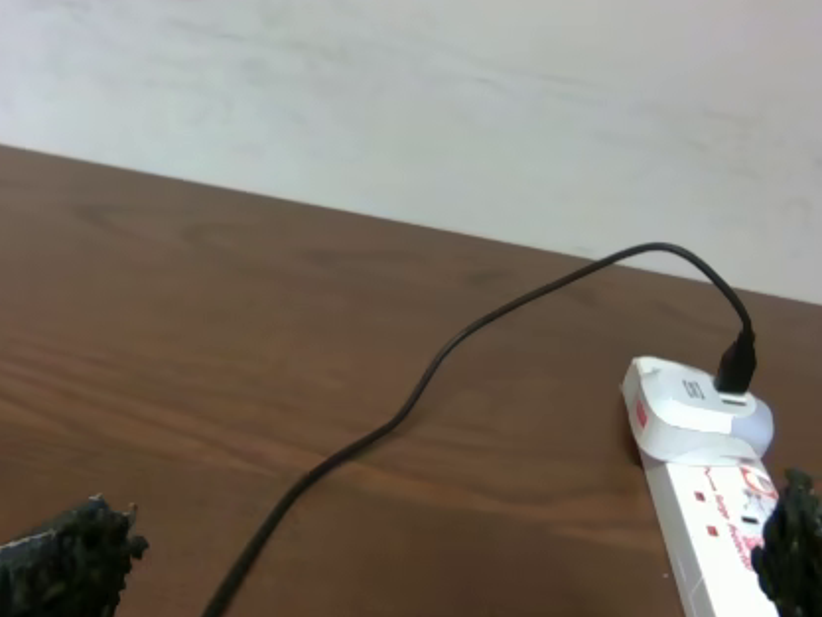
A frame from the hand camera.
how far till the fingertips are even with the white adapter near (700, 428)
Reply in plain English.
Around 20.6 centimeters to go.
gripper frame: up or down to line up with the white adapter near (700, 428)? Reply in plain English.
Shift down.
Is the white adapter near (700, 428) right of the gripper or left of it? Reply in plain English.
I'd say right.
